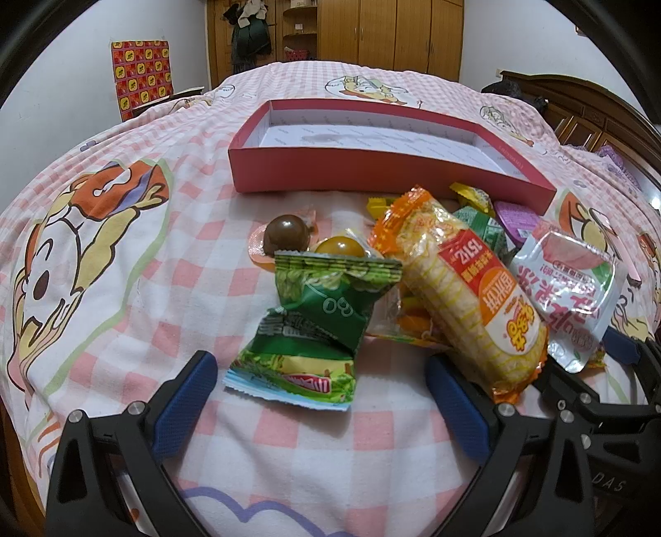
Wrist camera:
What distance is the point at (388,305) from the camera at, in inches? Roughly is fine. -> 4
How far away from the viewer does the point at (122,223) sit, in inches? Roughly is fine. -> 6
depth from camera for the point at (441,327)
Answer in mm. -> 90
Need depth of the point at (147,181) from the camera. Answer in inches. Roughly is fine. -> 7
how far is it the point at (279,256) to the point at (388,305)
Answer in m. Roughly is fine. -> 0.05
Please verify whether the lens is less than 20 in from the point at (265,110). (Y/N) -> Y
